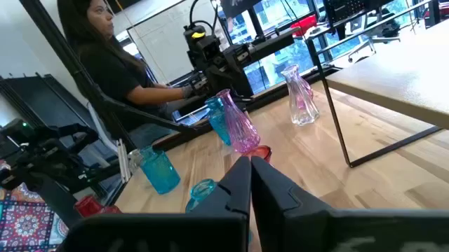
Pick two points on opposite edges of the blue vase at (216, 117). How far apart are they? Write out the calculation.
Actual size ≈ 11.0 cm
Edges: (212, 97), (221, 139)
Size in the image = √((221 − 212)² + (139 − 97)²) = 43 px
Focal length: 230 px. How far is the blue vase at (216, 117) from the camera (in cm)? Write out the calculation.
Depth = focal length × actual size / size in the image = 230 × 11.0 / 43 = 58.8 cm
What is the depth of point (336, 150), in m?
0.40
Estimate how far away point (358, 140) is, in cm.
39.1
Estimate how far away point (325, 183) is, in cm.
33.9
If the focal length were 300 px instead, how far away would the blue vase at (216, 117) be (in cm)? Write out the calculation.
Depth = focal length × actual size / size in the image = 300 × 11.0 / 43 = 76.7 cm
